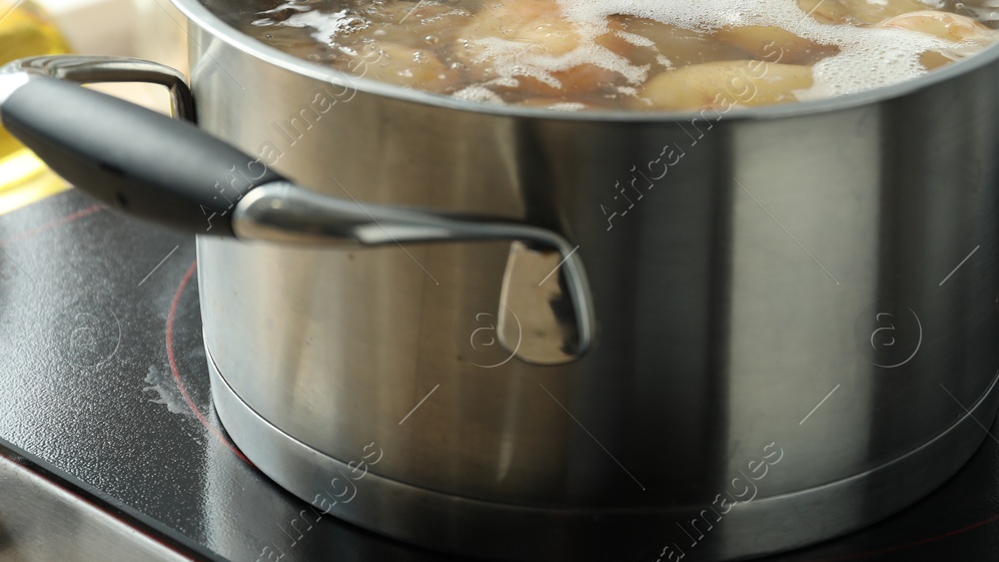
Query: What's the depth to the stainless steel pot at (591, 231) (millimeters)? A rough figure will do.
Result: about 565 mm
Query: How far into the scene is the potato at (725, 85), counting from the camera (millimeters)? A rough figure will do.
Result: about 634 mm
